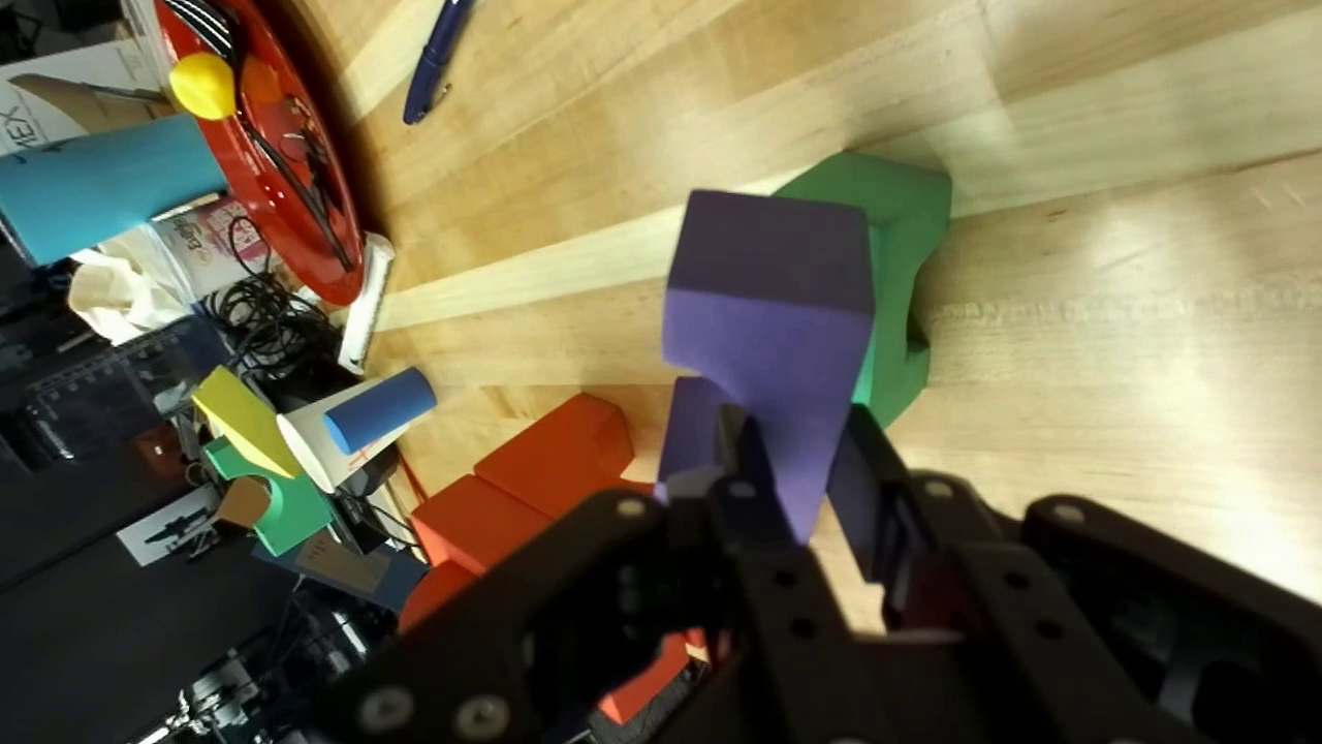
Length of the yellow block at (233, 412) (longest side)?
Best guess, 12.0 cm.
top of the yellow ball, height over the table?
It reaches 3.8 cm.
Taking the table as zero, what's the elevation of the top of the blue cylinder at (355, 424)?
It reaches 6.8 cm.
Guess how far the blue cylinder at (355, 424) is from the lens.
The blue cylinder at (355, 424) sits about 55.7 cm away.
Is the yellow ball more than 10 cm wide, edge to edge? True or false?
false
